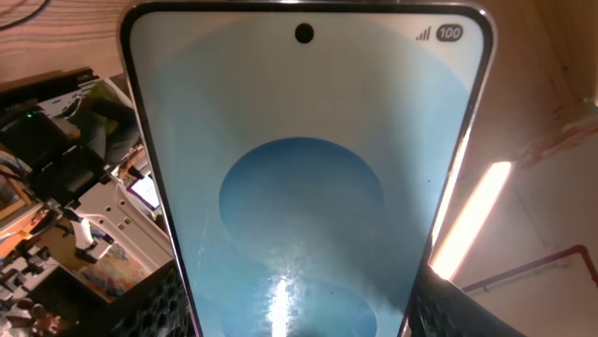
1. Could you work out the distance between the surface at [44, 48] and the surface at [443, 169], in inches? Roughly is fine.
19
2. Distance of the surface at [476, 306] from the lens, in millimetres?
65
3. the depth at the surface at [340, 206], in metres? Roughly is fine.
0.08
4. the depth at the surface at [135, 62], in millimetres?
62
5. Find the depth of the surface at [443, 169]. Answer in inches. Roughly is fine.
3
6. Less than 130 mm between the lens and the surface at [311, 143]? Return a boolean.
True
